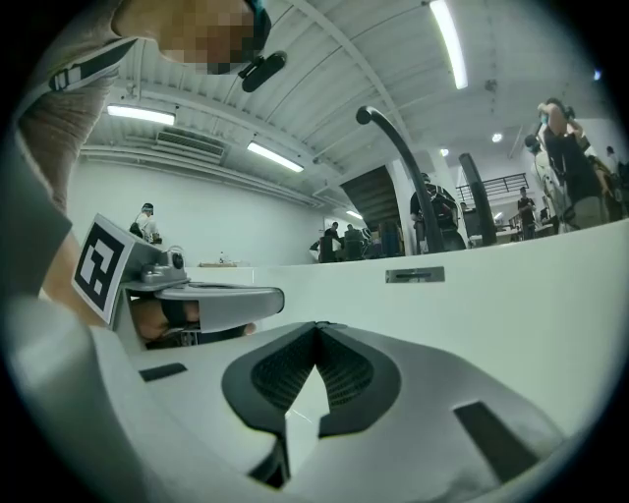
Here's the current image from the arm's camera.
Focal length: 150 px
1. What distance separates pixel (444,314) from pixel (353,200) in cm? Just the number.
436.0
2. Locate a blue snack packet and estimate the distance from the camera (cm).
Not found.
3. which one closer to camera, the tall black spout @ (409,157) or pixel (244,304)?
pixel (244,304)
